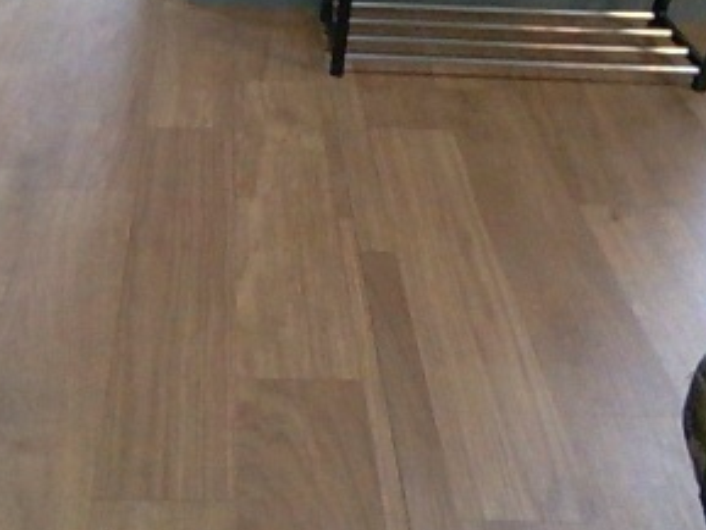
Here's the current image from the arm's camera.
further back: point (140, 113) or point (94, 30): point (94, 30)
point (23, 221) camera range (cm): 94
point-to-point distance point (94, 30)–point (23, 221) (cm): 47
point (138, 389) → point (15, 526) length (cm): 15
point (206, 162) / point (448, 345) distance (cm): 36
point (206, 162) depth (from camera) (cm): 106
